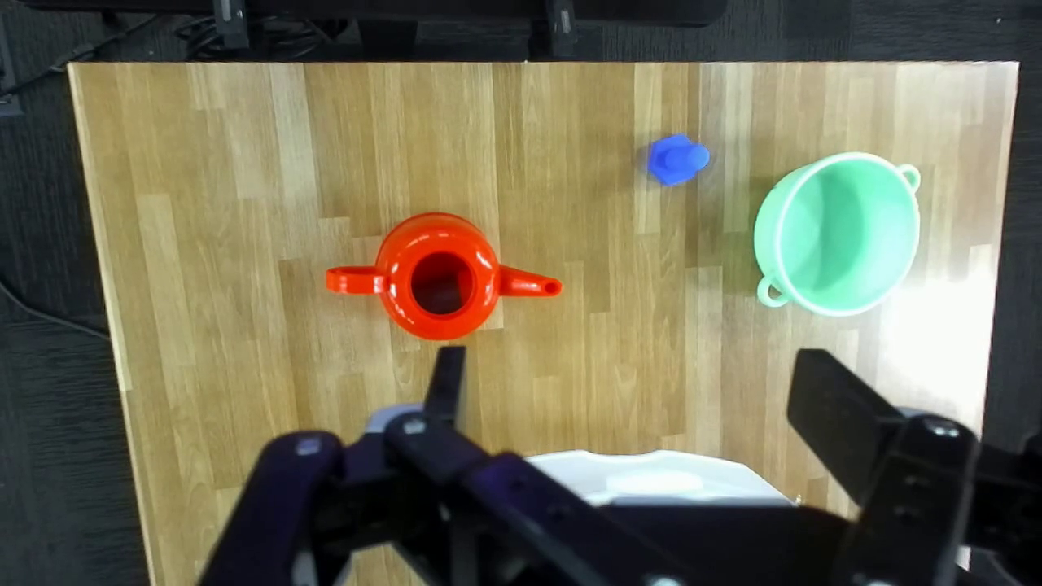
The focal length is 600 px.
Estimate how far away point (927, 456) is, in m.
0.101
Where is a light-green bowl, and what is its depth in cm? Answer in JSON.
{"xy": [773, 224], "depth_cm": 57.0}
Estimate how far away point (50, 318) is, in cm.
123.2
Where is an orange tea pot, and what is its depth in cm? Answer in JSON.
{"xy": [399, 244], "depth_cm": 48.3}
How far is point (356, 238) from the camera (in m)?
0.547
